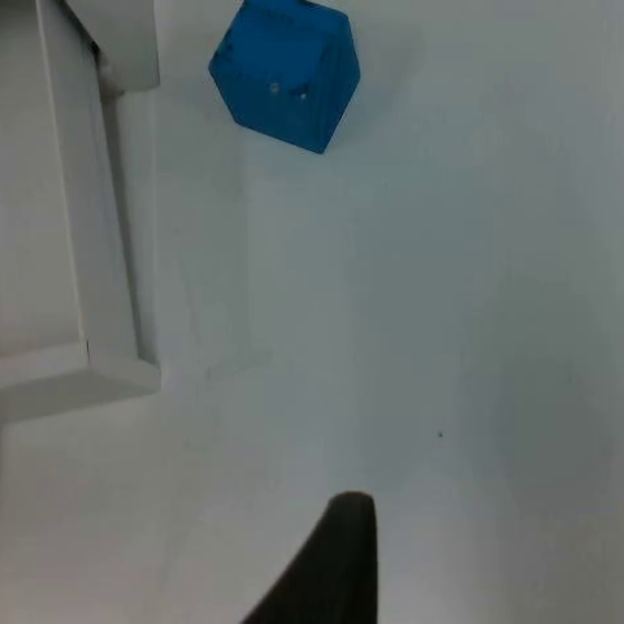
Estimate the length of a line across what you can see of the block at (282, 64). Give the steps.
Real size ≈ 6.9 cm
Edges: (221, 40), (352, 93)
Size in the image = √((352 − 221)² + (93 − 40)²) = 141 px
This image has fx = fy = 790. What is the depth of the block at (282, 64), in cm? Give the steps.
Depth = focal length × real size / size in the image = 790 × 6.9 / 141 = 38.7 cm
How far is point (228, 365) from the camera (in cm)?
36.8
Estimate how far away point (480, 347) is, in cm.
36.2
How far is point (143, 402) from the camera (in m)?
0.366
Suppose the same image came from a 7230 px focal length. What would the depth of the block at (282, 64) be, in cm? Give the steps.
Depth = focal length × real size / size in the image = 7230 × 6.9 / 141 = 353.8 cm
